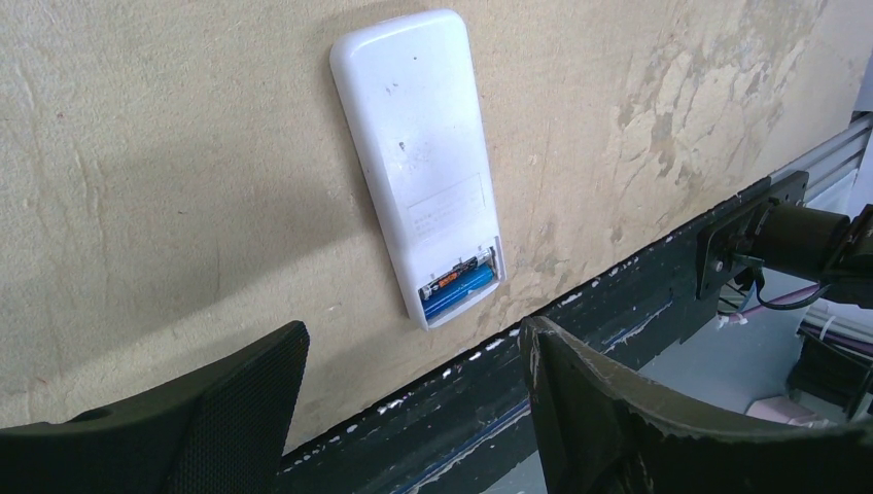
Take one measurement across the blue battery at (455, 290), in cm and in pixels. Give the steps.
Real size ≈ 4.0 cm
Opposite edges: (424, 310), (490, 269)
Size in pixels = √((490 - 424)² + (310 - 269)²) = 78 px
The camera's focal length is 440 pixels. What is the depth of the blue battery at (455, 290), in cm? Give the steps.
Distance = focal length × real size / size in pixels = 440 × 4.0 / 78 = 22.6 cm
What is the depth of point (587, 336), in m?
0.317
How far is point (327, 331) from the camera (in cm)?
19.5
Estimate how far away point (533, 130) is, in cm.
22.8
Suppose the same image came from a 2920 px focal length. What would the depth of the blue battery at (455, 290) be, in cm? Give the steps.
Distance = focal length × real size / size in pixels = 2920 × 4.0 / 78 = 149.7 cm
